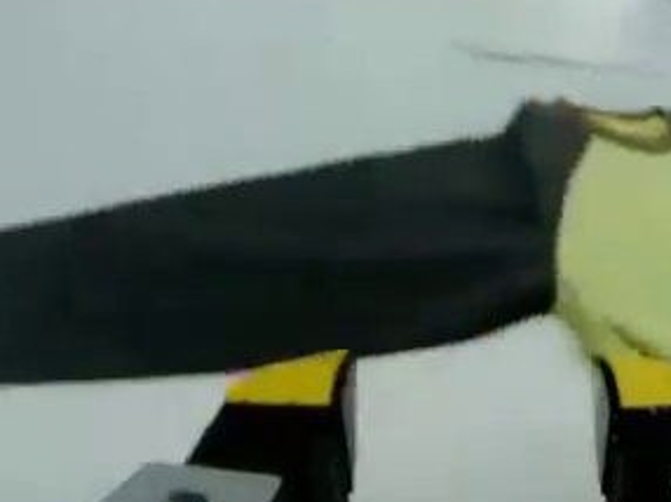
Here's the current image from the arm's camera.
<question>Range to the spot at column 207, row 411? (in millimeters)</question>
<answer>approximately 185 millimeters</answer>
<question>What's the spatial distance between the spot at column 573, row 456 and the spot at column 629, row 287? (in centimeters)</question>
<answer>approximately 10.6 centimeters</answer>
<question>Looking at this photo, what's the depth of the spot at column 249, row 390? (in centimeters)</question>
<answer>approximately 10.3 centimeters</answer>
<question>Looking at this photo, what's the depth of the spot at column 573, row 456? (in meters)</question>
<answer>approximately 0.180 meters</answer>
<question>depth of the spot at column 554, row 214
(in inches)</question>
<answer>approximately 10.8 inches</answer>
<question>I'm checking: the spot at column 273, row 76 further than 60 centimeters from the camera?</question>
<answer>nope</answer>
